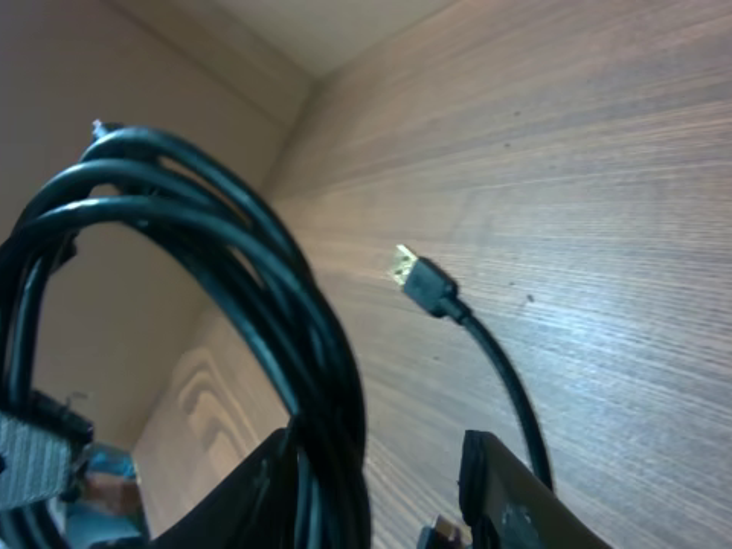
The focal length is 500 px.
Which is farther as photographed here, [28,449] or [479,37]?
[479,37]

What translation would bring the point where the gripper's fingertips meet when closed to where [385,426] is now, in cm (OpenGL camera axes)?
(1.2, -8.4, -29.3)

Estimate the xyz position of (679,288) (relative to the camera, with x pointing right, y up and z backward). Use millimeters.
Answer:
(164, -8, -250)

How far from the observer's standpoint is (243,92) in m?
0.934

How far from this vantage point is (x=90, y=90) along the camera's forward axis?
830mm

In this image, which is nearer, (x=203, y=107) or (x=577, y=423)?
(x=577, y=423)

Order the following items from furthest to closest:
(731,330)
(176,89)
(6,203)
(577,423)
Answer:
(176,89) → (6,203) → (577,423) → (731,330)

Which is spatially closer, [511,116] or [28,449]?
[28,449]

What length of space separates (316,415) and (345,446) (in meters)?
0.010

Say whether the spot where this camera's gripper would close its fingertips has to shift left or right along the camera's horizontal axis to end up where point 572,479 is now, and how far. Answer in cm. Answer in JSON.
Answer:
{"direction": "right", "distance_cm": 10.4}

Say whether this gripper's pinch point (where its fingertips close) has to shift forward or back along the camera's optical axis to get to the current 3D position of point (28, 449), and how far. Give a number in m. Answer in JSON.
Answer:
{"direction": "forward", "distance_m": 0.034}

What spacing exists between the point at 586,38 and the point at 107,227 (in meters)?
0.781

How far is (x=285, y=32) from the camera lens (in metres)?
0.885

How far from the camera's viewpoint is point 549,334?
30.2 centimetres

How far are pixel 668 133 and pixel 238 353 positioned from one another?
1.896 ft

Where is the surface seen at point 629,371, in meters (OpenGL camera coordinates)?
(0.139, -0.051, -0.253)

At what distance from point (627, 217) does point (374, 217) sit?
299mm

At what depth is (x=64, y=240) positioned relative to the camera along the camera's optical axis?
0.415 ft

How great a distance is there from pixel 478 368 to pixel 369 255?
0.217 metres

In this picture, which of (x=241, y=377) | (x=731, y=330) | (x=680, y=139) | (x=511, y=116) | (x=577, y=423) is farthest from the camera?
(x=241, y=377)

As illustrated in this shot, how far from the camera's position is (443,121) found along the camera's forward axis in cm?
52.4

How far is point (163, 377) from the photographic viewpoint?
922mm

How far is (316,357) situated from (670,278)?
0.745 ft

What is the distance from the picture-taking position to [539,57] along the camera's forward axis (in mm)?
435

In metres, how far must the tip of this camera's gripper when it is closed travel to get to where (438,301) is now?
0.084

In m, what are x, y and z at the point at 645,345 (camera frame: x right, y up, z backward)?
(0.147, -0.037, -0.252)

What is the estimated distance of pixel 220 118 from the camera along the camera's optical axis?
36.31 inches
